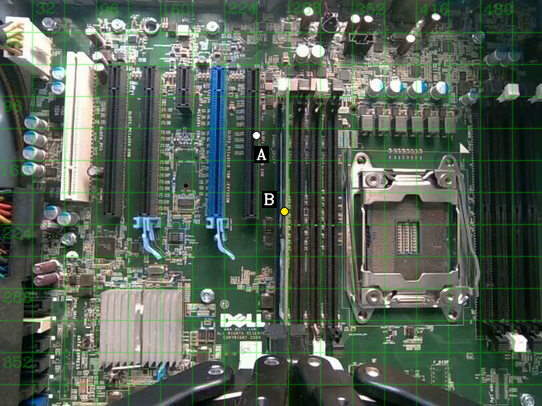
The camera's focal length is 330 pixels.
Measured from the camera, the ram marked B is 0.19 m away.
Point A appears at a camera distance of 0.20 m.
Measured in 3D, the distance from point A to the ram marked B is 0.05 m.
